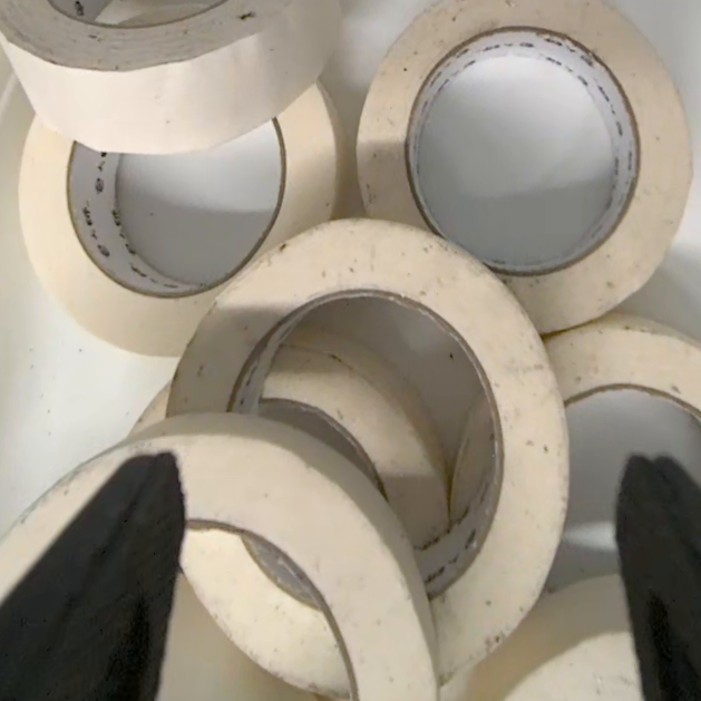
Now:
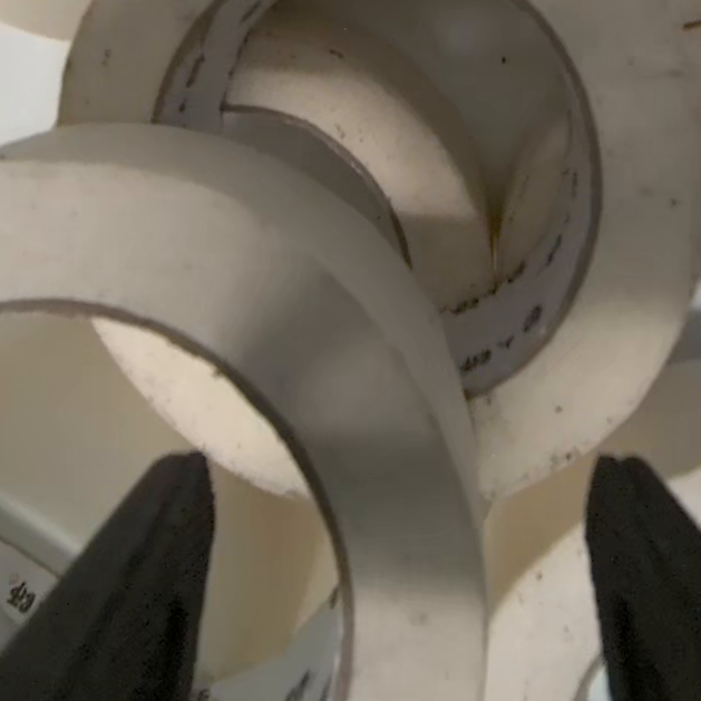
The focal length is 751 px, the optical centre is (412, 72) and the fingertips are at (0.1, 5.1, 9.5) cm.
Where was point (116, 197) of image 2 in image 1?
[231, 456]
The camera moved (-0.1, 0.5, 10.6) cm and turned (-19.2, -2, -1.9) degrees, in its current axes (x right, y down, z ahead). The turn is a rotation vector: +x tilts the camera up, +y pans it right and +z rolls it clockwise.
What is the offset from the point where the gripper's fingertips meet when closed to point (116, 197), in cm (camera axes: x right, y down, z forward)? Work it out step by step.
Match in image 1: (231, 456)
Lens distortion: small
Corrected for the turn = (231, 456) rotated by (19.2, 2, 1.9) degrees = (268, 169)
Parallax in x = 268 - 116 = 152 px
Pixels from centre = 268 - 412 = -144 px
Depth = (focal length * move right - pixels from centre * move ahead) / parallax = (751 * (-0.1) - (-144) * 10.6) / 152 = (-75.1 - (-1526.4)) / 152 = 1451.3 / 152 = 9.5 cm
Right of the camera = (x - centre x) * depth / focal length = (116 - 412) * 9.5 / 751 = -3.7 cm
Down from the camera = (y - centre y) * depth / focal length = (197 - 72) * 9.5 / 751 = 1.6 cm
From the fingertips = (right, down, depth) - fingertips = (-3.7, 1.6, 9.5) - (0.1, 5.1, 9.5) = (-3.8, -3.5, 0.0) cm
Between the fingers? no
